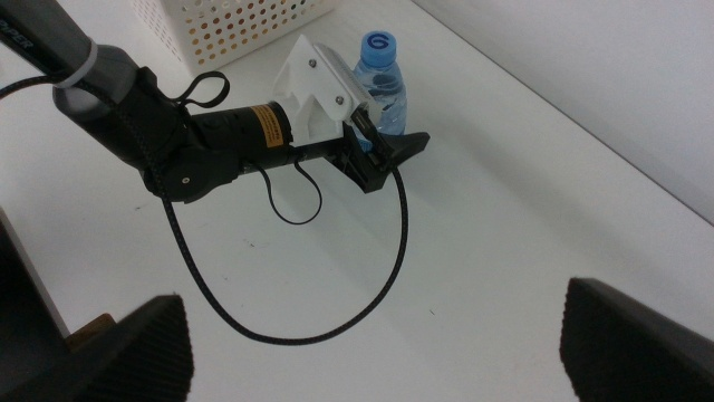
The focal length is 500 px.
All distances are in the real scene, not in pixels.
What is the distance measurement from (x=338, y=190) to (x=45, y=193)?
0.314 metres

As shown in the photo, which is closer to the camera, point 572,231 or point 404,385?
point 404,385

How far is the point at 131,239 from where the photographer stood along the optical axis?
0.517 metres

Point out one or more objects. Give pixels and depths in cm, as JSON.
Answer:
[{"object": "dustbin", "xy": [241, 22], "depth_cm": 62.6}, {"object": "bottle", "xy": [383, 77], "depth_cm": 46.7}]

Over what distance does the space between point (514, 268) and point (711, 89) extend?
0.914 feet

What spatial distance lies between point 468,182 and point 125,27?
0.495 meters

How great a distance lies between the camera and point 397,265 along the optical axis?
1.615ft

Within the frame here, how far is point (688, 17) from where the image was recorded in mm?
502

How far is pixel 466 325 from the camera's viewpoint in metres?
0.482

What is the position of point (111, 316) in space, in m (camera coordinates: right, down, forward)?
(-0.222, 0.105, 0.473)

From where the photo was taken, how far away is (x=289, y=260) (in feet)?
1.676

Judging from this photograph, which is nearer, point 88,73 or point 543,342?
point 88,73

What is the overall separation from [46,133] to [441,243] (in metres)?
0.464

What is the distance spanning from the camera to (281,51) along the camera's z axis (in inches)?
26.38

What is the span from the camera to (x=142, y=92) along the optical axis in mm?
323

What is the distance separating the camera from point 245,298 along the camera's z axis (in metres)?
0.488

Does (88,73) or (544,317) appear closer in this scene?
(88,73)

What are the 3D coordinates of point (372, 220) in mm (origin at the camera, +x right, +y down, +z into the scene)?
(25, 18, 538)
